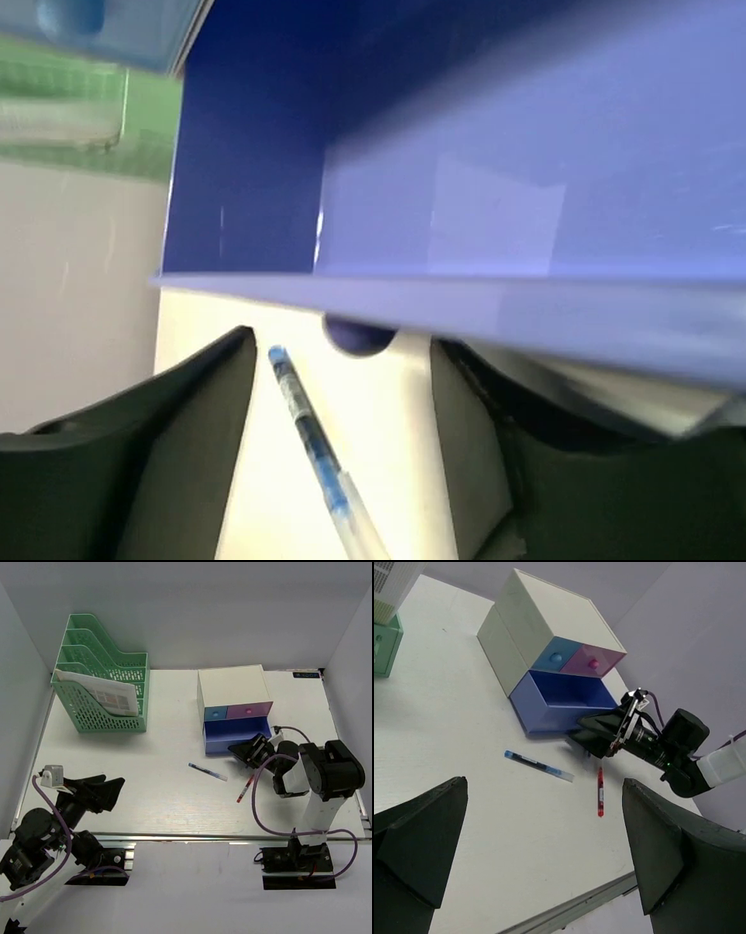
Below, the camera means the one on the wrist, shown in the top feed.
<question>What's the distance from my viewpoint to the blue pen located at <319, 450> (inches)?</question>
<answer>9.2 inches</answer>
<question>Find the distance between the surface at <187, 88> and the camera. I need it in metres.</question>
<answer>0.204 metres</answer>
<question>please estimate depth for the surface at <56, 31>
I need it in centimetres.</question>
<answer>16.4 centimetres</answer>
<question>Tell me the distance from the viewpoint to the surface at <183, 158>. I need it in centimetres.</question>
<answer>20.6 centimetres</answer>
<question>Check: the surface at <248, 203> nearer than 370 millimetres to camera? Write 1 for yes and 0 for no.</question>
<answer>1</answer>
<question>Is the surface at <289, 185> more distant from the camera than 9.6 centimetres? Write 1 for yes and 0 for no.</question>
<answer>1</answer>
